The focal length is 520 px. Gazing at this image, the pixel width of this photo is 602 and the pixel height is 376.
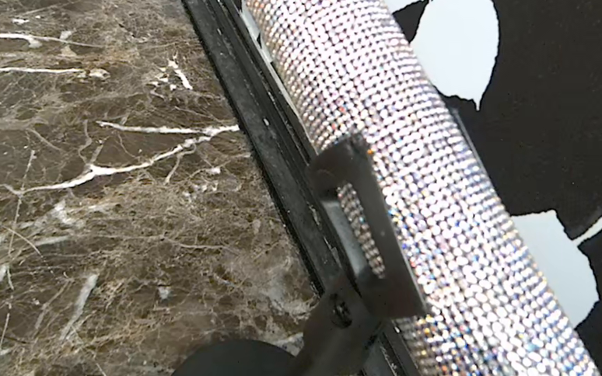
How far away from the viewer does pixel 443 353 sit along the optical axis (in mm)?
140

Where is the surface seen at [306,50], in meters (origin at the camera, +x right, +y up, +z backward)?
(0.001, 0.038, -0.151)

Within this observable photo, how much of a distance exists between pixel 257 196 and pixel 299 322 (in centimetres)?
9.7

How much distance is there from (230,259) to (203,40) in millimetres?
254

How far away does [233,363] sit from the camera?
311 mm

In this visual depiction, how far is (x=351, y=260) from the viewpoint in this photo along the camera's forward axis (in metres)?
0.160

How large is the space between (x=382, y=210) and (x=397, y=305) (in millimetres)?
23

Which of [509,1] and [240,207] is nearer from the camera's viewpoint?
[509,1]

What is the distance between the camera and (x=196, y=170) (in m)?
0.408

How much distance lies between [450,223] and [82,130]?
0.334 metres

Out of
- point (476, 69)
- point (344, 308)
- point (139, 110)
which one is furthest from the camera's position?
point (139, 110)

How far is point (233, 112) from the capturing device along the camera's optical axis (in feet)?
1.589

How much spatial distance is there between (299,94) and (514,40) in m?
0.227

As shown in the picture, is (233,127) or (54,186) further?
(233,127)

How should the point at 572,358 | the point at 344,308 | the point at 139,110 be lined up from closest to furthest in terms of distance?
1. the point at 572,358
2. the point at 344,308
3. the point at 139,110

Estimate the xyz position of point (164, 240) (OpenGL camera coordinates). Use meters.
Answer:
(-0.096, -0.033, -0.362)

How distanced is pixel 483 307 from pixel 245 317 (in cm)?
23.5

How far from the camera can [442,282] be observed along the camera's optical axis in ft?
0.450

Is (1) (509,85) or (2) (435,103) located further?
(1) (509,85)

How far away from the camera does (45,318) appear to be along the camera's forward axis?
30.6cm

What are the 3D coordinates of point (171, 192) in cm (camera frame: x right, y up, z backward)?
(-9.9, -0.2, -38.7)

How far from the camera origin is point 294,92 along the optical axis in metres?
0.159

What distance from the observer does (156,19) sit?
0.505m
